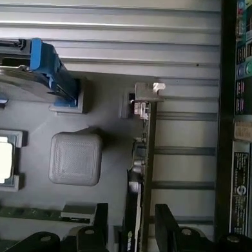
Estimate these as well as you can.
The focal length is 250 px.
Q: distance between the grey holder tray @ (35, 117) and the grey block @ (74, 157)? about 15.8 cm
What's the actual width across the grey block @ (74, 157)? about 2.9 cm
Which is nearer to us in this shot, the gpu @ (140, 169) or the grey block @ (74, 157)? the grey block
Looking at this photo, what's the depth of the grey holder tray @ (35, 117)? about 28.5 cm
